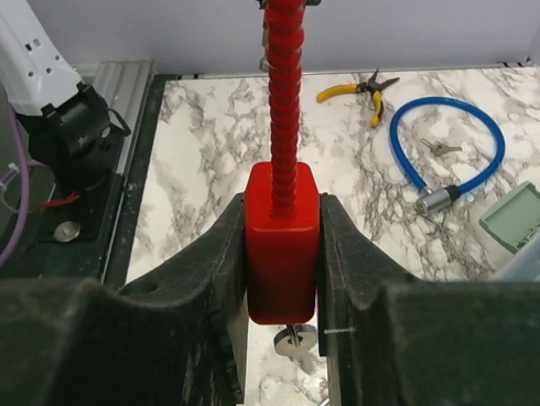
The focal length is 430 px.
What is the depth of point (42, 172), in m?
0.60
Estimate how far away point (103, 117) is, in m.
0.52
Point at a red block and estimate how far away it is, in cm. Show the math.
Position in the image: (280, 244)
Endpoints: (246, 243), (317, 243)
Size in the image = 317 - 246 = 71 px
Actual size: about 1.7 cm
Distance = focal length * actual size / size in the image = 430 * 1.7 / 71 = 10.3 cm
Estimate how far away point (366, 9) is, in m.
0.77
